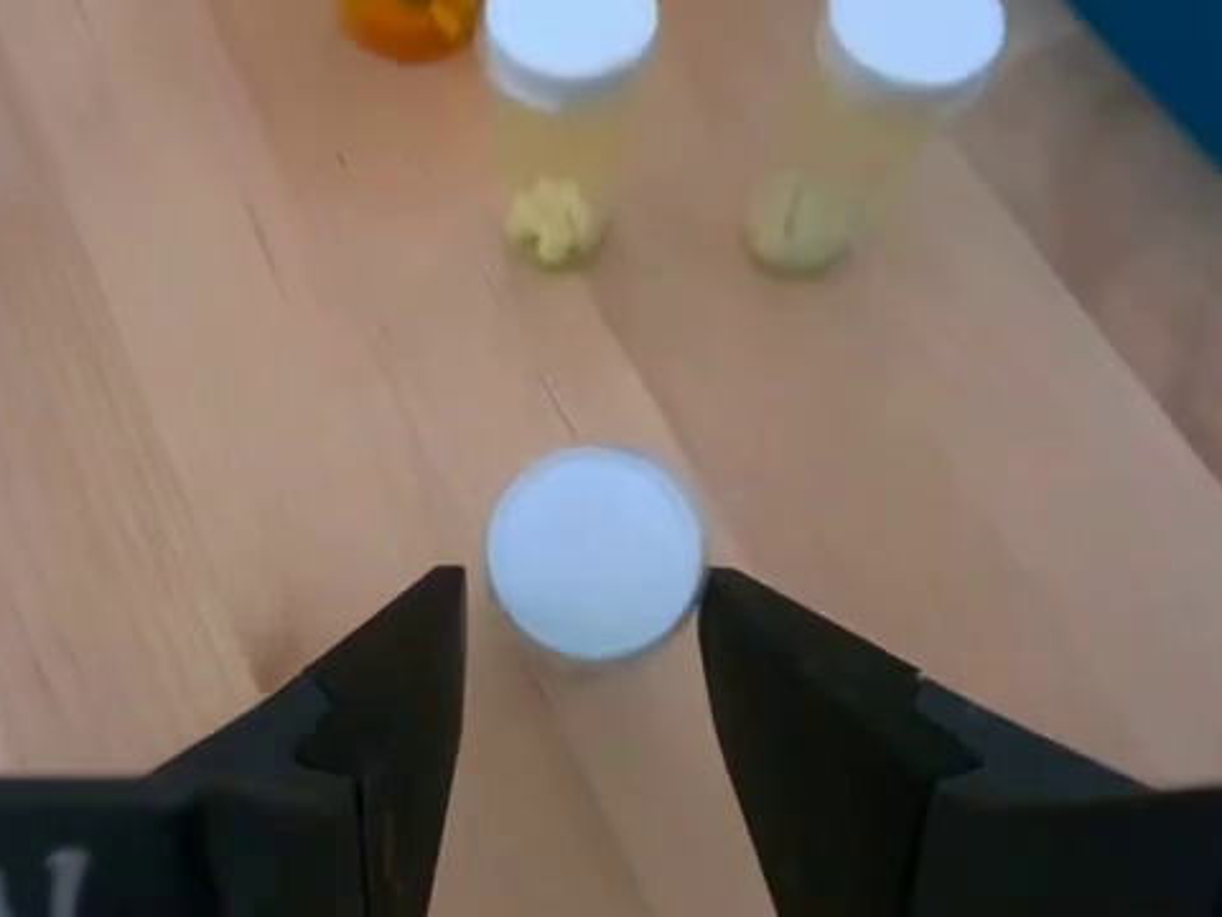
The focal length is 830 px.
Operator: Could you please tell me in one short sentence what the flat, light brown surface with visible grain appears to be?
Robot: It appears to be a wooden tabletop or board.
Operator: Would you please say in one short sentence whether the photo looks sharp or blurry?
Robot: The photo looks rather soft and blurry.
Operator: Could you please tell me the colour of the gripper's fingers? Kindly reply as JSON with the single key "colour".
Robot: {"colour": "black"}
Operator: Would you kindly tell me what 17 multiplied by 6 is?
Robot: It is 102.
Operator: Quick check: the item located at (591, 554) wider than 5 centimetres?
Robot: No
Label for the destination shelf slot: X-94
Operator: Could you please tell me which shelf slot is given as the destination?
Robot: Slot X-94
